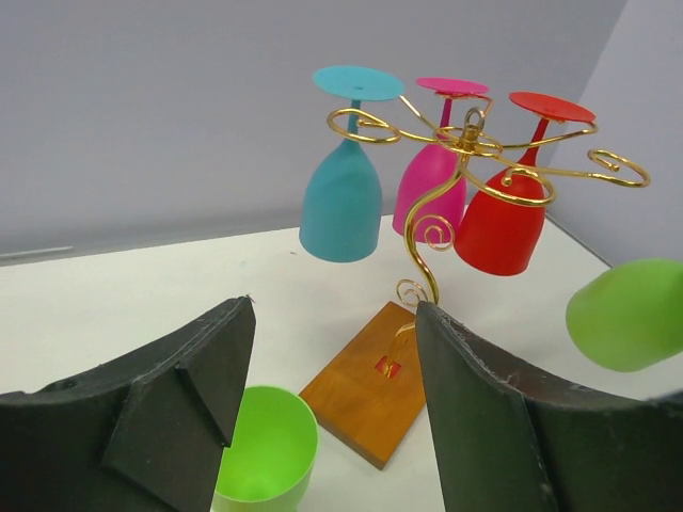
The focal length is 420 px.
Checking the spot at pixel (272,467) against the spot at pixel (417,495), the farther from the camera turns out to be the spot at pixel (417,495).
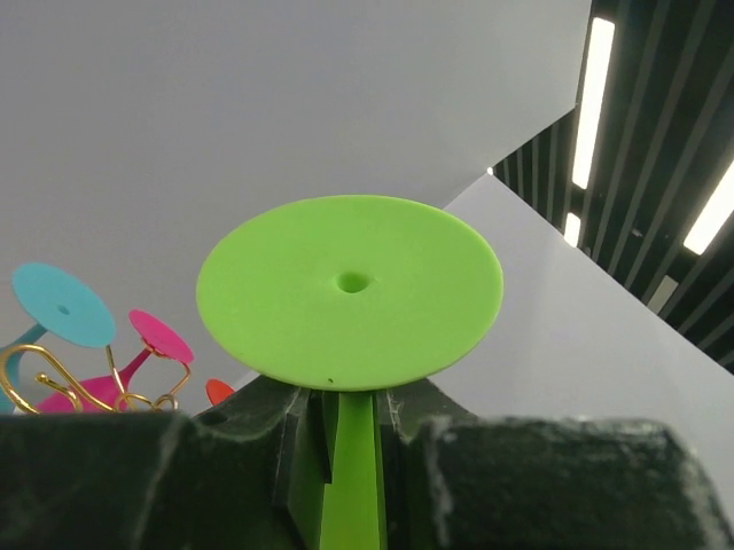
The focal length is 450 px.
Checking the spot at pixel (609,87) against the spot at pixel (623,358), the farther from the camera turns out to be the spot at pixel (609,87).
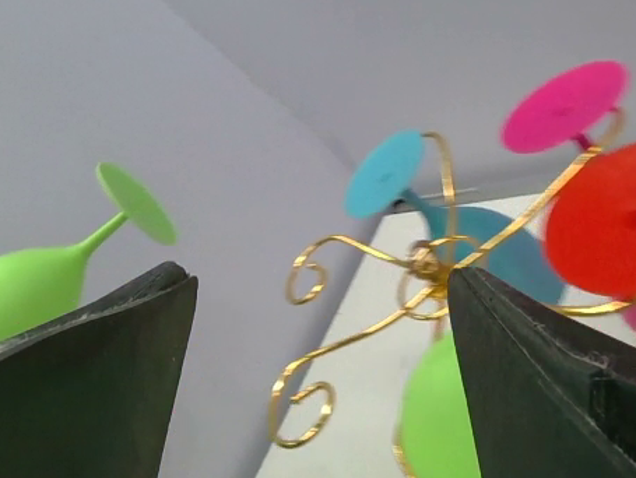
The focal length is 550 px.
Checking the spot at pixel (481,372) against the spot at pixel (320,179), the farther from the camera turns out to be the spot at pixel (320,179).
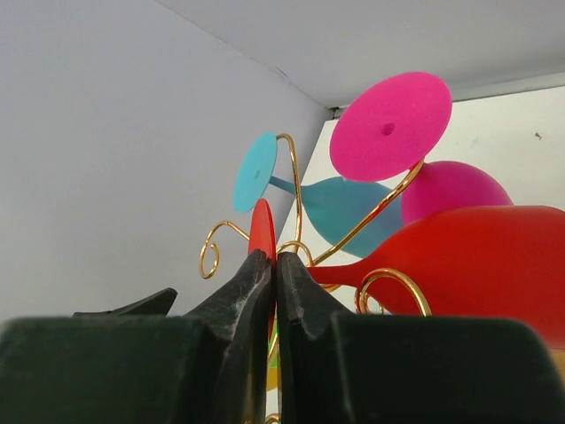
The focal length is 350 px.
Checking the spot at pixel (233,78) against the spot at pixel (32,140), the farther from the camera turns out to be the spot at pixel (233,78).
